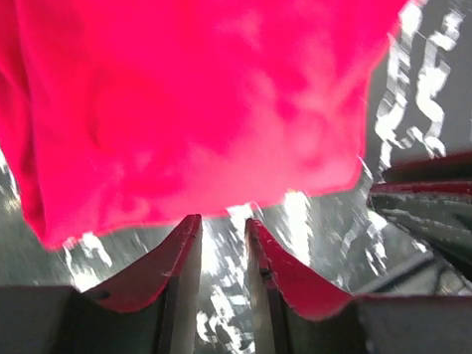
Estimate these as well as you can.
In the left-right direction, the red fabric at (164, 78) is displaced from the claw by twenty-eight millimetres to the left.
